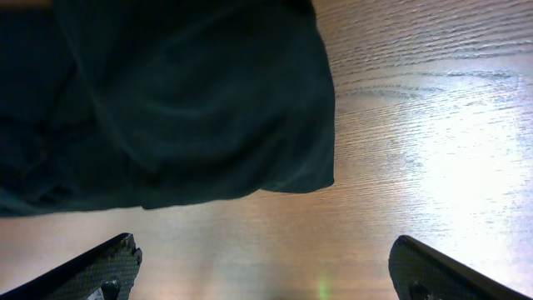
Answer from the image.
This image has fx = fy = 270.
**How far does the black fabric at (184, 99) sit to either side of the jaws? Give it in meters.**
Left: 0.057 m

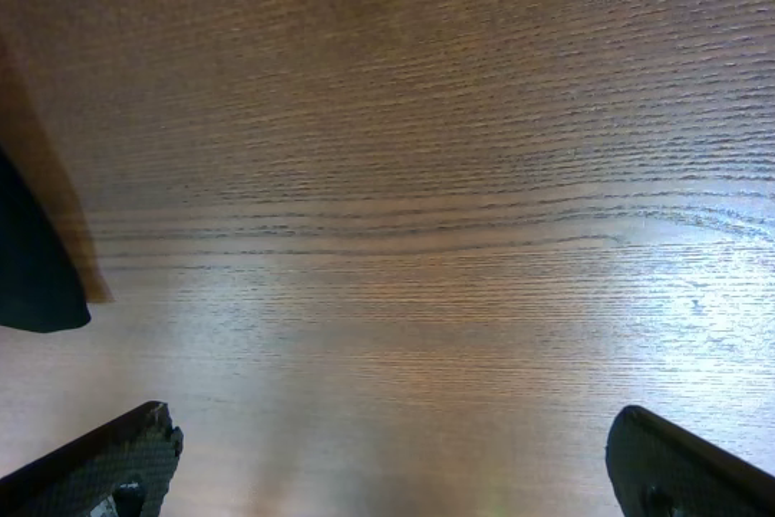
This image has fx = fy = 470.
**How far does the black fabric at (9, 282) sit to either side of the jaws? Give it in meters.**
Left: 0.215 m

